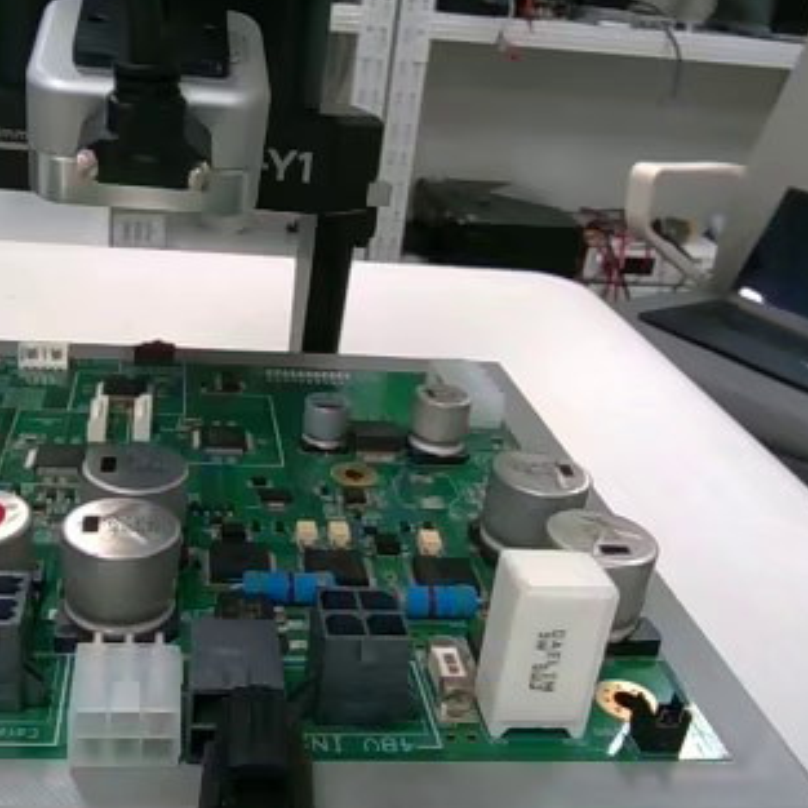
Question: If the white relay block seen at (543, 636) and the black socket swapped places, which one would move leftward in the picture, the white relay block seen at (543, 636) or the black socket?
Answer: the white relay block

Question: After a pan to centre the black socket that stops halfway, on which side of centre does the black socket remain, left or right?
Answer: left

